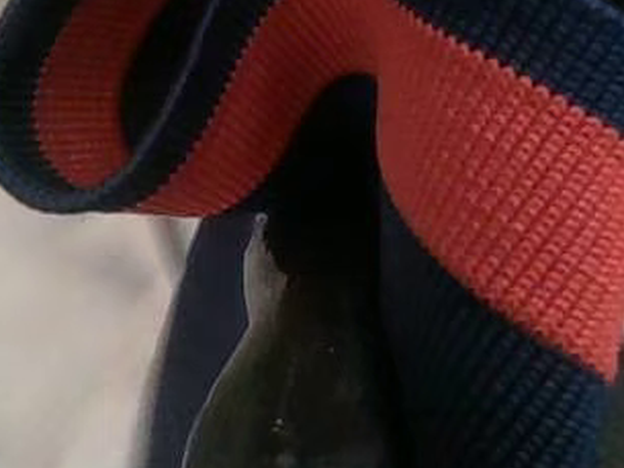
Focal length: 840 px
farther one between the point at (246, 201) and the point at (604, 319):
point at (246, 201)
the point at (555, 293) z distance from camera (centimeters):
5.4
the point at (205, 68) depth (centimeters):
7.1
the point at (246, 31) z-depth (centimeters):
6.9
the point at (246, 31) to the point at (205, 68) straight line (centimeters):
0.5
